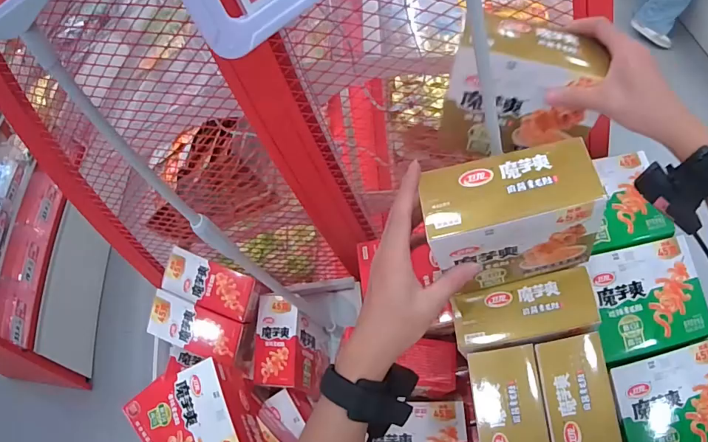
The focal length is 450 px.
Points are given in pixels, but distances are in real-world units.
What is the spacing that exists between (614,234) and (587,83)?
8.62 inches

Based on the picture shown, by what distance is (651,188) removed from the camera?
327 millimetres

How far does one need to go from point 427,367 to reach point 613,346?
0.717ft

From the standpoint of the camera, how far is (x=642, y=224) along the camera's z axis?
45.3 cm

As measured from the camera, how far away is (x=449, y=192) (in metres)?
0.338

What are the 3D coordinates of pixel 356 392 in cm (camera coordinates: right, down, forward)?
(-0.4, 13.3, 33.9)

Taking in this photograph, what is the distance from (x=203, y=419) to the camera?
453mm

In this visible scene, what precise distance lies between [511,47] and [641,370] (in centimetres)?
35.0

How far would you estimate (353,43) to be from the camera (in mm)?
413

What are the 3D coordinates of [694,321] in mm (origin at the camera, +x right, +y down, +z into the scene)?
(355, 123, 381)

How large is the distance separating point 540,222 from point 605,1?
0.235 meters

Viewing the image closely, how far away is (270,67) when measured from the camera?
425 millimetres

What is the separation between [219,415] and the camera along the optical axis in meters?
0.449

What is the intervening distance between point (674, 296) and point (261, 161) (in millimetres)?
581

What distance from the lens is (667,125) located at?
0.933ft

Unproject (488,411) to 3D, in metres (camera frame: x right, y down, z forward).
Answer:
(0.107, 0.170, 0.361)

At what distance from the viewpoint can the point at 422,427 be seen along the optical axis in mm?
539
